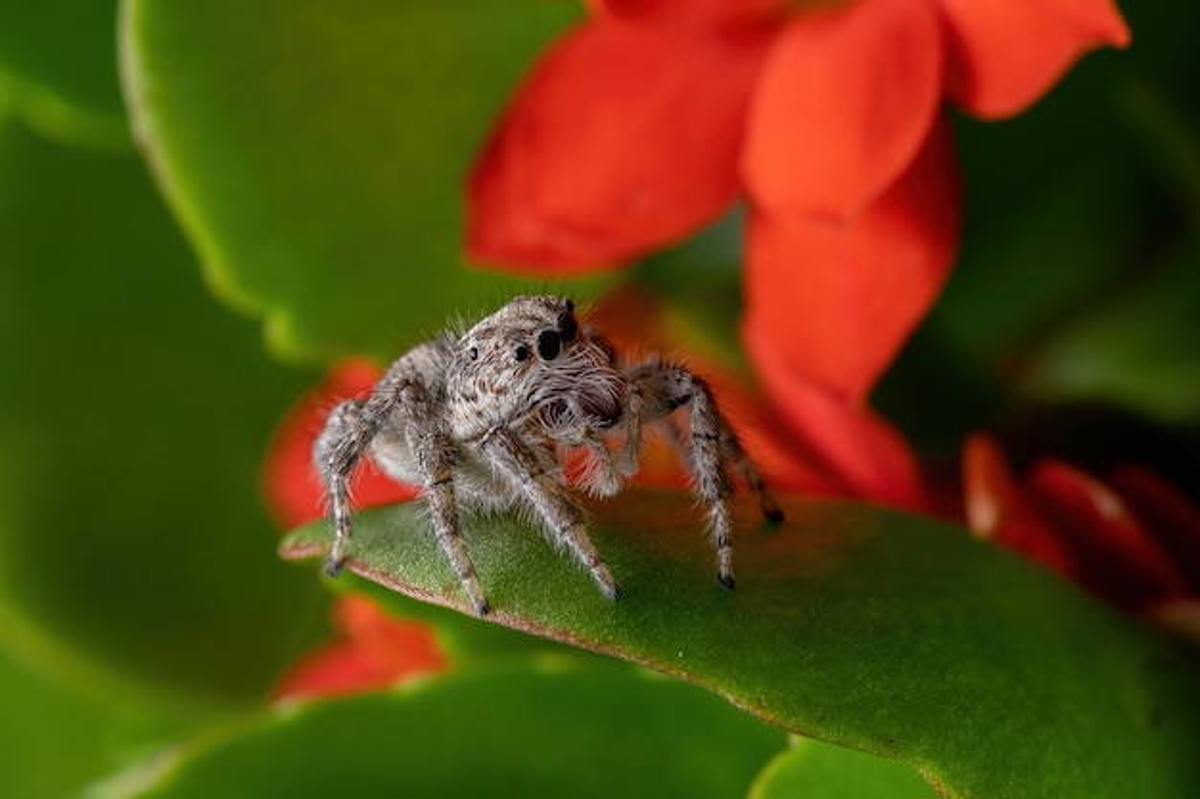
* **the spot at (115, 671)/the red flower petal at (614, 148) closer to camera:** The red flower petal at (614, 148).
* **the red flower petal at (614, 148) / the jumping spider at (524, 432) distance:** 11 millimetres.
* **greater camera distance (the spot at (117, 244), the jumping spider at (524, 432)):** The spot at (117, 244).
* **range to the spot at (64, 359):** 105 millimetres.
